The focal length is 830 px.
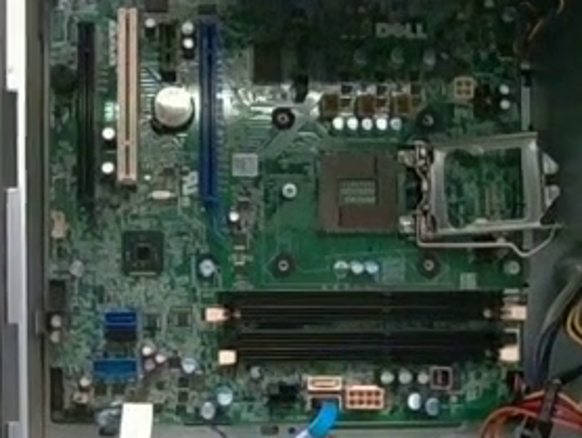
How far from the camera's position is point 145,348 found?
0.405 meters

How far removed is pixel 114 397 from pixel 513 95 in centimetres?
25.7

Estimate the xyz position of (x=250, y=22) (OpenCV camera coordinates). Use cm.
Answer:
(-2.2, -10.0, 43.7)

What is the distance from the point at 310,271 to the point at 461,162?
0.096 meters

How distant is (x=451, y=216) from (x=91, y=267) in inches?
7.33

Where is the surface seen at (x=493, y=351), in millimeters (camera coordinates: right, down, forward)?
(102, 67, 419)

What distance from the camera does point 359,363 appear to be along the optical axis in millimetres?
421

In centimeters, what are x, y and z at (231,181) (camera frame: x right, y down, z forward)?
(-3.1, -1.9, 42.7)

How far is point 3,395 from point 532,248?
0.929ft

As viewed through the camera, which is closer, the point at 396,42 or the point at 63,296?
the point at 63,296

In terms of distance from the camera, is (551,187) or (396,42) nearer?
(551,187)

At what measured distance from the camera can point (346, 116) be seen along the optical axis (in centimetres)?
43.5

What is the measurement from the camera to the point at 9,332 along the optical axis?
10.31 inches

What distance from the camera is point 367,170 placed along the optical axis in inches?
17.03

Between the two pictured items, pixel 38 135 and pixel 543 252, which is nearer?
pixel 38 135

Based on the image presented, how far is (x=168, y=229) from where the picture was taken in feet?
1.380

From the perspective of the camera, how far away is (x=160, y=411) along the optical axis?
409 millimetres

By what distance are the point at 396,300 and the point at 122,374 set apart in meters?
0.143

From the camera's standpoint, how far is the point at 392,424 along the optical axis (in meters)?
0.428

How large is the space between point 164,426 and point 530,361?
193 mm

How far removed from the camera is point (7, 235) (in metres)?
0.265
